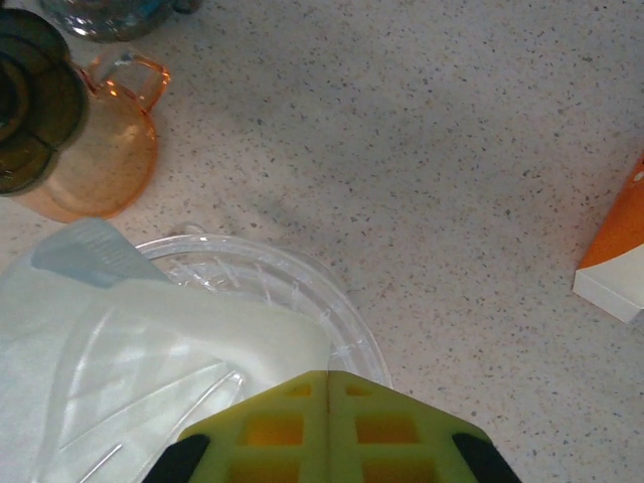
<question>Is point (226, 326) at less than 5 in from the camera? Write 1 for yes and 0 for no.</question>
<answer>1</answer>
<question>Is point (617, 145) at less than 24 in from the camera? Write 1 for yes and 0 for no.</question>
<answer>1</answer>
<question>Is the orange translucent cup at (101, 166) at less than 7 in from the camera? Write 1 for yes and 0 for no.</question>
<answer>0</answer>
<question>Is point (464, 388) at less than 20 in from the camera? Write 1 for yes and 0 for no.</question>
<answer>1</answer>
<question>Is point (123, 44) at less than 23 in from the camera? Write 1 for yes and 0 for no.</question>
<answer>1</answer>
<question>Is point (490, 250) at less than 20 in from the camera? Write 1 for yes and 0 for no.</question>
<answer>1</answer>
